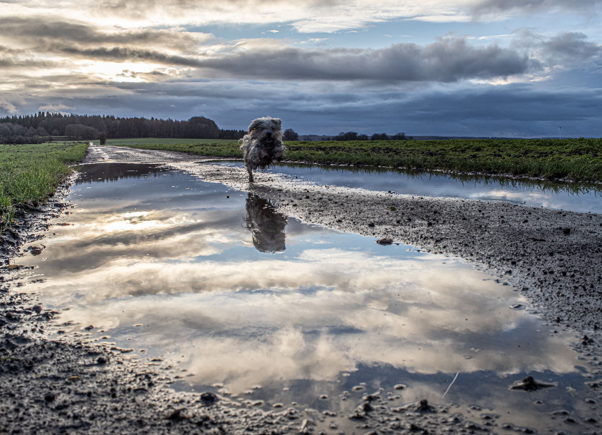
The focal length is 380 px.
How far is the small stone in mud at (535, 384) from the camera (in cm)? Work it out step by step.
Opposite edges: (509, 385), (556, 385)
Actual size ≈ 38.9 cm
Apparent size = 556 − 509 = 47 px
Depth = focal length × actual size ÷ apparent size = 380 × 38.9 ÷ 47 = 314.5 cm
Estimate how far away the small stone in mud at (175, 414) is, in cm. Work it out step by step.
Opposite edges: (165, 418), (186, 415)
Actual size ≈ 14.7 cm
Apparent size = √((186 − 165)² + (418 − 415)²) = 21 px
Depth = focal length × actual size ÷ apparent size = 380 × 14.7 ÷ 21 = 266.0 cm
